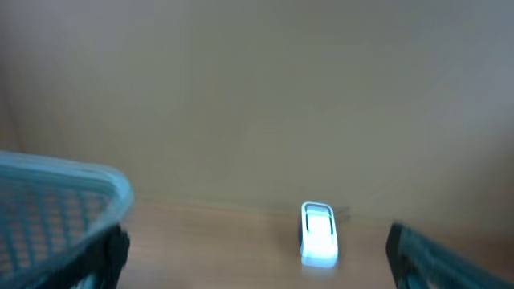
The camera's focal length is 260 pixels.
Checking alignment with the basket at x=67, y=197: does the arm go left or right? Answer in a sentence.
With respect to the fingers, the basket at x=67, y=197 is located on the left.
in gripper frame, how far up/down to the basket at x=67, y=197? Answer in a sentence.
The gripper's vertical error to the basket at x=67, y=197, expressed in its own frame, is 18.6 centimeters down.
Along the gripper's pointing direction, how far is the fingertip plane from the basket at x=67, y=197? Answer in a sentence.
The basket at x=67, y=197 lies ahead of the gripper tips, along the gripper axis, by 26.3 centimeters.
